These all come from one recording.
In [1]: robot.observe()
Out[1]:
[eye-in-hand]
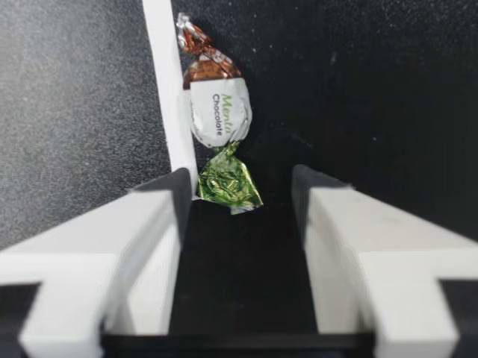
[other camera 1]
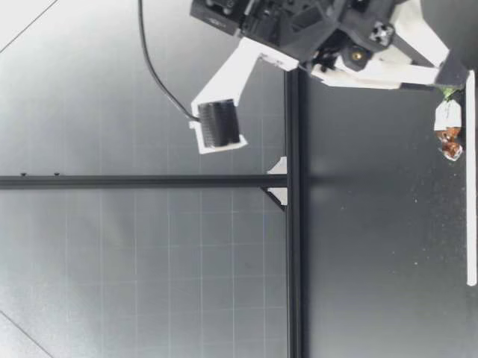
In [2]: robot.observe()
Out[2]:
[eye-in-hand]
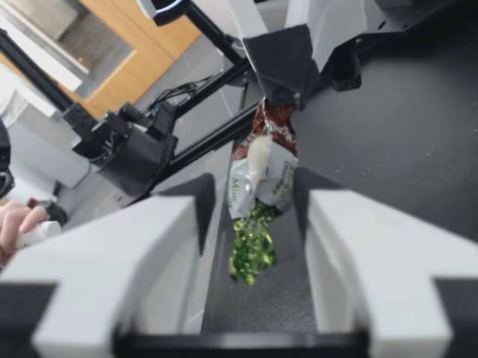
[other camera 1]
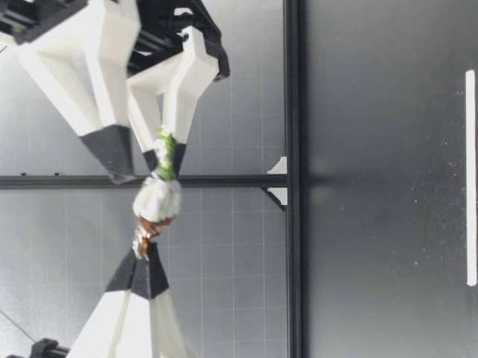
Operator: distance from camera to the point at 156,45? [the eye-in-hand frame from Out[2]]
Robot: Roughly 143.6 inches
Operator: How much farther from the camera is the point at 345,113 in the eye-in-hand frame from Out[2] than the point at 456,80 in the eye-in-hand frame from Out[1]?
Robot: 14.4 inches
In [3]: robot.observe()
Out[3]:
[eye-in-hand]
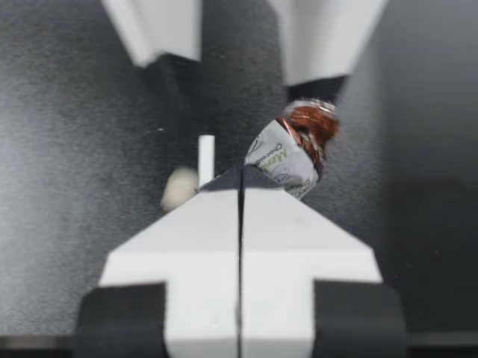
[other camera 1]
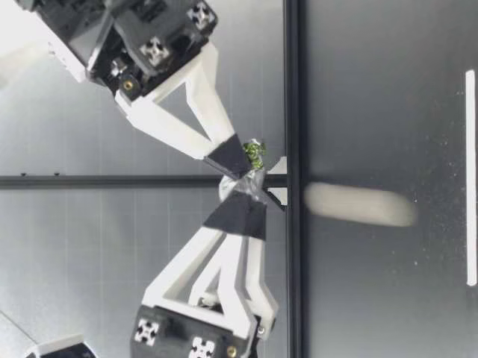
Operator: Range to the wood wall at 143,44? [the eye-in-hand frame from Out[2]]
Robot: Roughly 143.2 inches
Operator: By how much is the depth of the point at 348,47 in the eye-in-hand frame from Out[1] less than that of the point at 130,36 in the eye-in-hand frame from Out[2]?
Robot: 135.7 inches
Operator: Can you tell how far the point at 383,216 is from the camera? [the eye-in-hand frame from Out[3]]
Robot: Roughly 12.8 inches
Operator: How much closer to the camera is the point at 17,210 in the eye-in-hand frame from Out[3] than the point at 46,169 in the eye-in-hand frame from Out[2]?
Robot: 133.7 inches
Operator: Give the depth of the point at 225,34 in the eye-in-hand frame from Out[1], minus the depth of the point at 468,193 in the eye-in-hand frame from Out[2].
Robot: -7.7 inches
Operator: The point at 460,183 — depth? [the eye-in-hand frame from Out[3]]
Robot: Roughly 13.4 inches
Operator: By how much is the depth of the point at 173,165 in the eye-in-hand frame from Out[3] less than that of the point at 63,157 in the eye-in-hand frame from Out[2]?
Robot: 133.9 inches
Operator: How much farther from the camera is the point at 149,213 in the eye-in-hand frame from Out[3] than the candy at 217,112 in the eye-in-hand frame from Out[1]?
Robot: 6.2 inches
